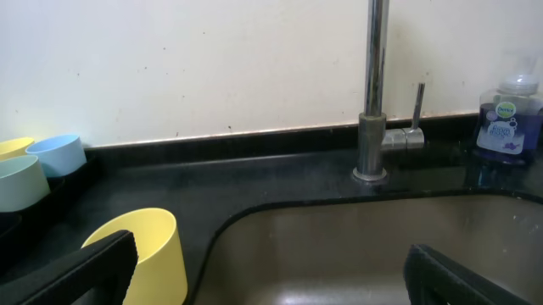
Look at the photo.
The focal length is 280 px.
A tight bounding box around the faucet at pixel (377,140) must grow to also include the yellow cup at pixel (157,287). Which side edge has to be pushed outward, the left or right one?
left
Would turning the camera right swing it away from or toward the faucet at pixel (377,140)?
toward
